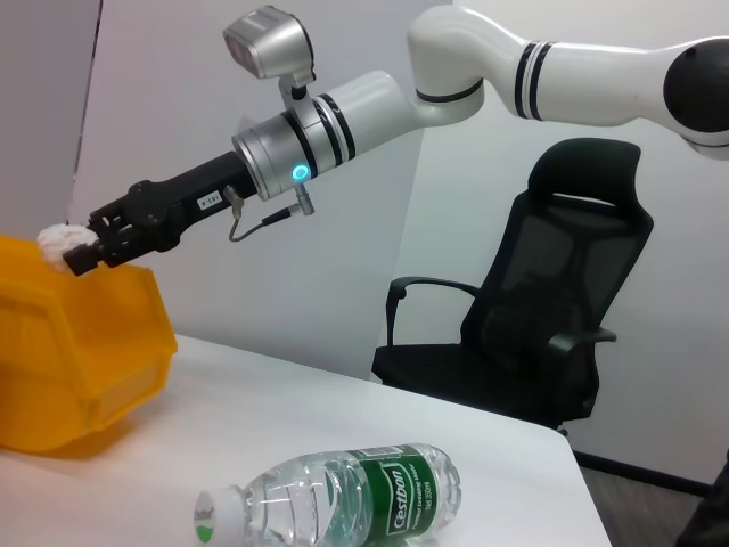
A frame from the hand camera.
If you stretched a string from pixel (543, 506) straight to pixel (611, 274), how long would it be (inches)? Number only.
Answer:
64.7
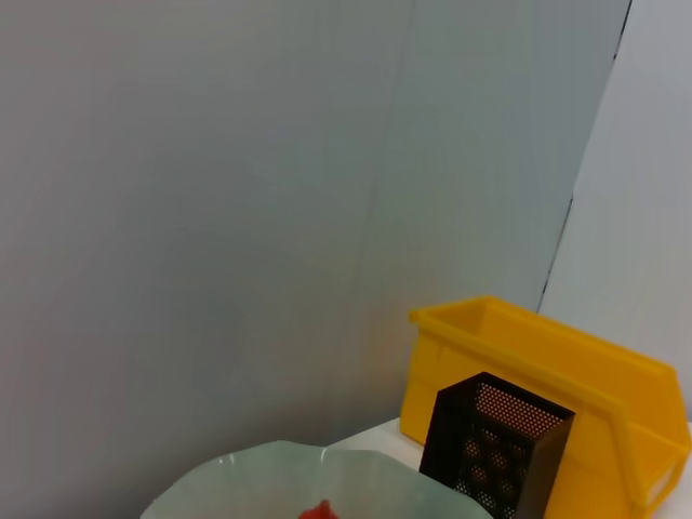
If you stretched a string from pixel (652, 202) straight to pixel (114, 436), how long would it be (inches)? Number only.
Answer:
26.2
